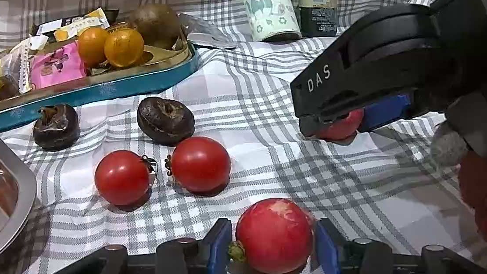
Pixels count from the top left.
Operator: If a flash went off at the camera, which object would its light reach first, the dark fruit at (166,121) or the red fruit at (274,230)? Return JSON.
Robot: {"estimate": "the red fruit"}
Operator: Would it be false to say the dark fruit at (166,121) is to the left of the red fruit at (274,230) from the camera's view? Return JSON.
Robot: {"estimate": "no"}
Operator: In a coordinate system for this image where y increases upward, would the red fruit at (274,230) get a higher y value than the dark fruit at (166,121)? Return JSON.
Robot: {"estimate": "no"}
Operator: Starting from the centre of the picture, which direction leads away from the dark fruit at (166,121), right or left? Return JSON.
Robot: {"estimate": "right"}
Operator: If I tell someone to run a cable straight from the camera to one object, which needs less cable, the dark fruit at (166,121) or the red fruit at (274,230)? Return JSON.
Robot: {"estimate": "the red fruit"}
